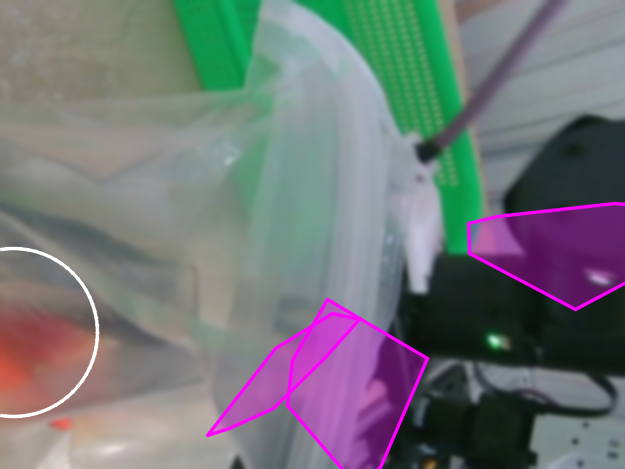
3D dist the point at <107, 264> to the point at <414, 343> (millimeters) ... 208
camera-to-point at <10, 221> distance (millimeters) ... 292
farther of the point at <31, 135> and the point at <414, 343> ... point at <31, 135>
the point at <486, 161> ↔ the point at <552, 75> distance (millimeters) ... 150
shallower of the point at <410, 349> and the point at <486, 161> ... point at <410, 349>
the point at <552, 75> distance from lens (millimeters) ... 713
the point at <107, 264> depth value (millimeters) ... 323
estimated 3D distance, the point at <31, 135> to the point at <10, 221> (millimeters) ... 56
